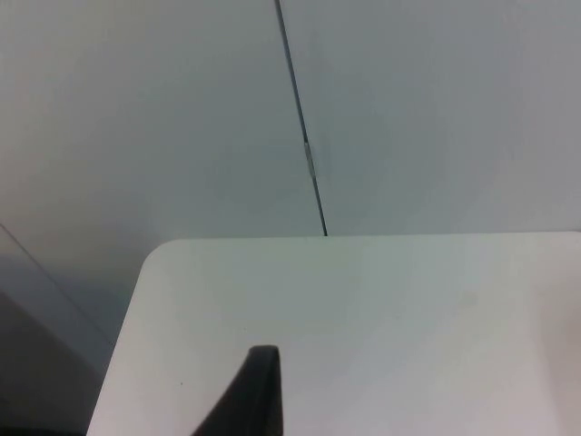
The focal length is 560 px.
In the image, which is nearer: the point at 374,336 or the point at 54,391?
the point at 374,336

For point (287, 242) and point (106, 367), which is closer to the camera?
point (287, 242)

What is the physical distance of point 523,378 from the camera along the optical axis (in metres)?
0.493

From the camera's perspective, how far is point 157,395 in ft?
1.777

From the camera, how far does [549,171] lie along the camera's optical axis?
1.700 ft

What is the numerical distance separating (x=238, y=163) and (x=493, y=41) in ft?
0.848

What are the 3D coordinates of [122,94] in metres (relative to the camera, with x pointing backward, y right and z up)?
(-0.507, -0.155, 0.120)

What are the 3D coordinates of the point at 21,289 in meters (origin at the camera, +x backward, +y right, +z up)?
(-0.814, -0.395, -0.089)

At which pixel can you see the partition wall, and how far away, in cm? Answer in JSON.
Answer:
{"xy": [163, 118], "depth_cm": 52.3}

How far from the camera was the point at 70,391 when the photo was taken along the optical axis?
1110mm

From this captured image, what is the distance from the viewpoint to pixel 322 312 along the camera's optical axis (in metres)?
0.570

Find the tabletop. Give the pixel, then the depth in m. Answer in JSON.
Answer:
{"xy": [381, 318], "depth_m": 0.554}

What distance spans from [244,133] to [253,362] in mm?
433

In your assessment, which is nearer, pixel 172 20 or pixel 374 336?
pixel 172 20

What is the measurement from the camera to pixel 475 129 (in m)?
0.490

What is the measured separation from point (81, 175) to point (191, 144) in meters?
0.142

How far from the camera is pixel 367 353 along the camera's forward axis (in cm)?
53.2

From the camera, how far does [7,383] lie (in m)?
1.117

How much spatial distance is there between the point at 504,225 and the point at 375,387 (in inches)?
8.67
